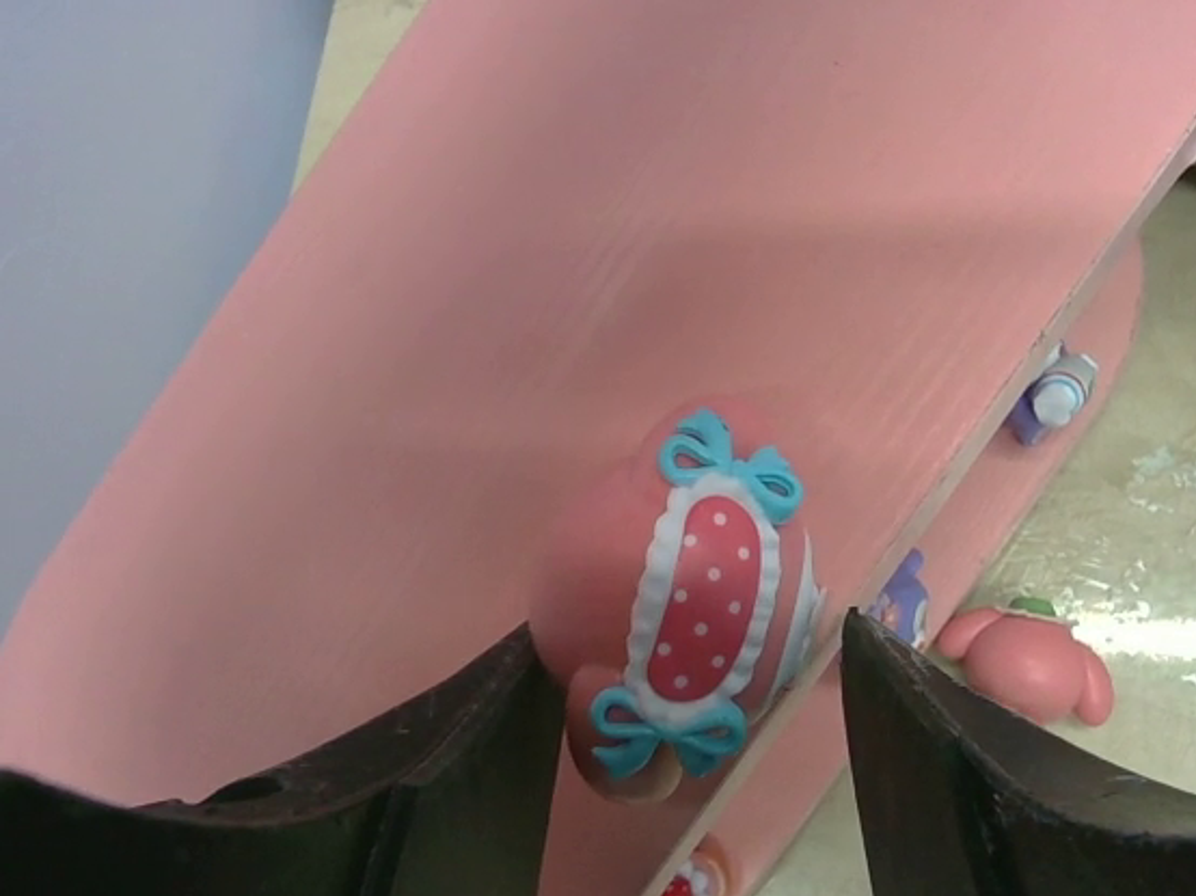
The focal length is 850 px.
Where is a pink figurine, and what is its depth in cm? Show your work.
Location: (1024, 659)
Endpoints: (975, 609), (1079, 718)
Span in pixels = √((1079 - 975)² + (718 - 609)²) = 151 px
Actual span ≈ 5.1 cm
Depth = focal length · actual span / span in pixels = 850 · 5.1 / 151 = 28.7 cm
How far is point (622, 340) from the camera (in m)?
0.18
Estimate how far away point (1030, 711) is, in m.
0.29
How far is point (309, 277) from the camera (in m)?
0.21
